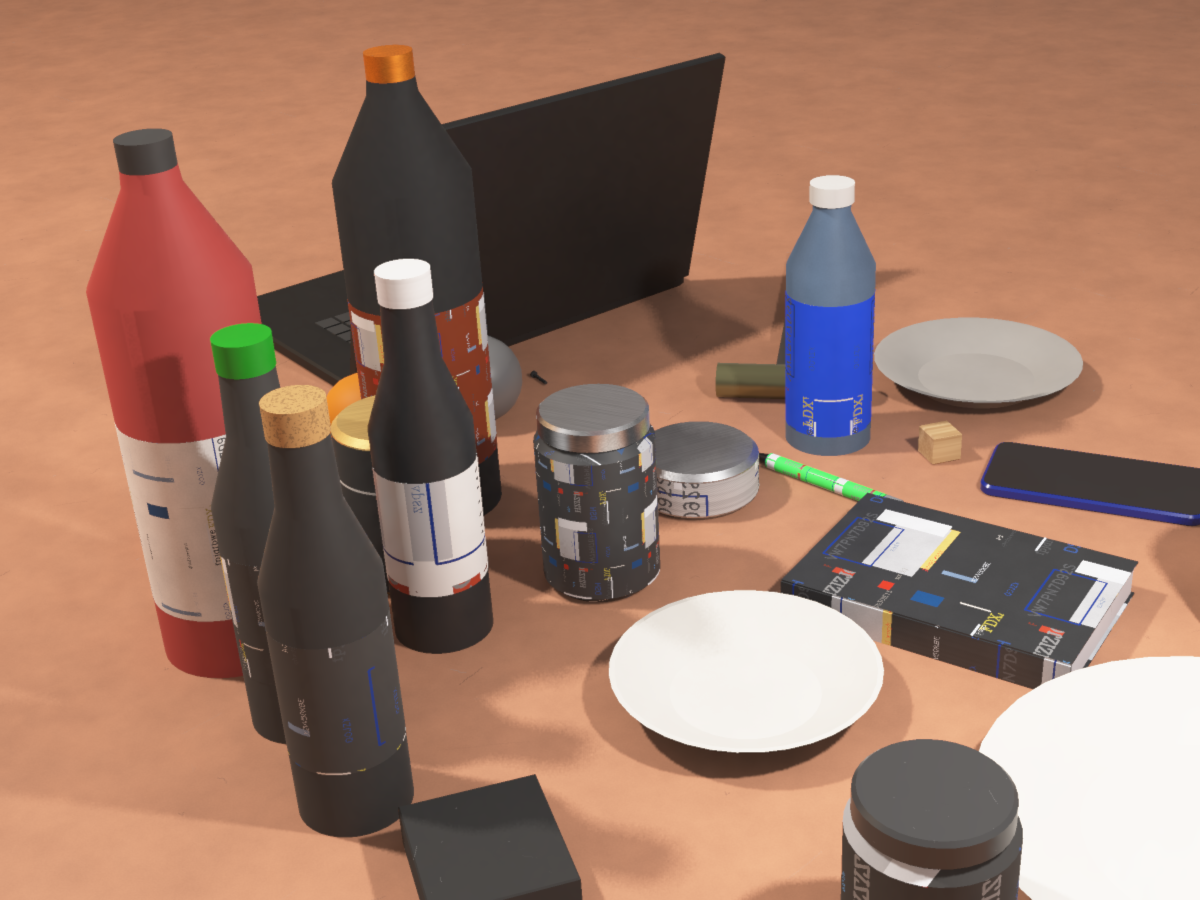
Which is closer: the plate at 746,671, the bottle at 329,632?
When the plate at 746,671 and the bottle at 329,632 are compared by distance to the camera, the closer is the bottle.
Work out how far the book at 966,590 is from the camera's viewpoint. [meters]
The camera sees the book at 966,590 at a depth of 0.916 m.
How far is the pen at 817,477 from where the picture was taken? [meters]
The estimated depth of the pen at 817,477 from the camera is 1.074 m.
Guess how far pixel 1073,509 is from the lens. [meters]
From the viewpoint of this photo, pixel 1073,509 is 1.035 m away.
From the camera, how far is pixel 260,111? [meters]
In camera coordinates, pixel 260,111 has a depth of 2.016 m.
